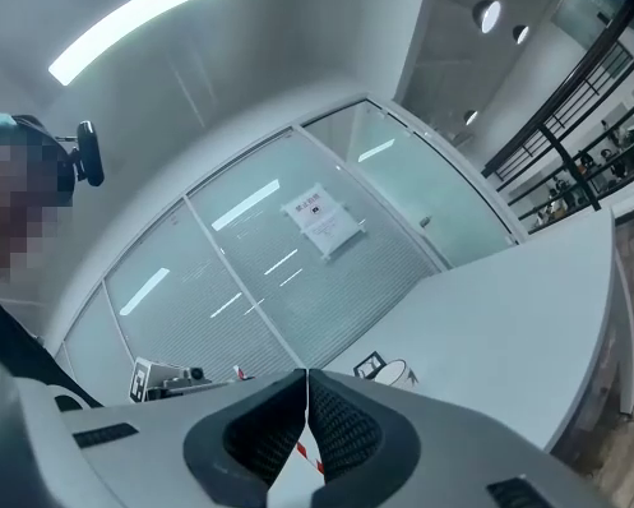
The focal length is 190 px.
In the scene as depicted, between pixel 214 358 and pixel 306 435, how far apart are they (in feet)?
2.86

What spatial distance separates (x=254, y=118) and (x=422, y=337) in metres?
2.16

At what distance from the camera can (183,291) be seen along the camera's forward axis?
1150 mm

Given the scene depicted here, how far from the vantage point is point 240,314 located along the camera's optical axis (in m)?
1.11

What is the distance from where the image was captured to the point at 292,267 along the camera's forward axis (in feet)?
3.97

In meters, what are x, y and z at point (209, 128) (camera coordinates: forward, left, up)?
(1.631, 1.050, 1.294)

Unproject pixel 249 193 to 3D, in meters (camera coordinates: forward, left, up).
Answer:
(1.377, 0.499, 0.461)

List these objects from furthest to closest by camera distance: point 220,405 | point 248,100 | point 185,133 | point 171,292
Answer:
point 248,100 > point 185,133 > point 171,292 > point 220,405

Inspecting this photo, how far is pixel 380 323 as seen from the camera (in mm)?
980

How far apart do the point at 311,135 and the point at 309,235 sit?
92.5cm

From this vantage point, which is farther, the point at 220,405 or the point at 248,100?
the point at 248,100

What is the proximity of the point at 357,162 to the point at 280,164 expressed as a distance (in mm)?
631

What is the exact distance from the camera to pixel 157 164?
1.52 meters

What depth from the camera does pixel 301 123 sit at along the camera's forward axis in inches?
62.90

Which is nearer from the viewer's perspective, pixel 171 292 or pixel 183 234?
pixel 171 292

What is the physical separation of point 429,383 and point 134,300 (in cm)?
185.4

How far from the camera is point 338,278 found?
3.911 feet

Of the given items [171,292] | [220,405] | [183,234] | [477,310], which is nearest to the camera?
[220,405]

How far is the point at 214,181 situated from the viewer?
4.654 ft

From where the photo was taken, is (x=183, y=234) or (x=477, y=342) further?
(x=183, y=234)

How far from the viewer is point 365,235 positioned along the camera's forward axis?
1.28 meters

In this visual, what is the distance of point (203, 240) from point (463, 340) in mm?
1497

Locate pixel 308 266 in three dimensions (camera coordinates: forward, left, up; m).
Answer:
(1.214, 0.056, -0.076)
